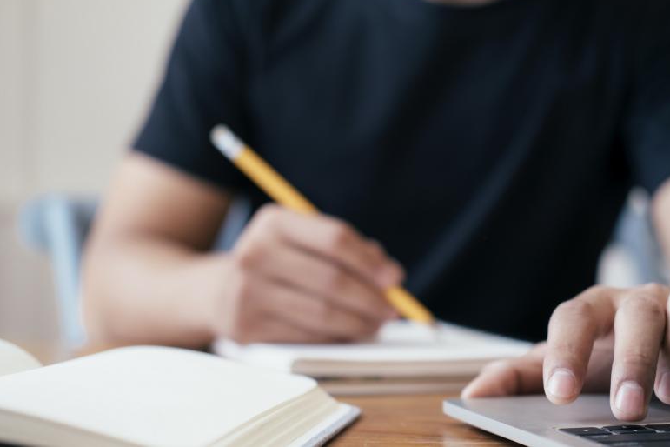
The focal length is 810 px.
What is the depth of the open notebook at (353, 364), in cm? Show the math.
Edges: (221, 356), (532, 346)
Physical size ≈ 20.7 cm
Size in pixels = sqrt((532 - 221)^2 + (356 - 346)^2) = 311 px
Depth = focal length * physical size / size in pixels = 810 * 20.7 / 311 = 53.9 cm
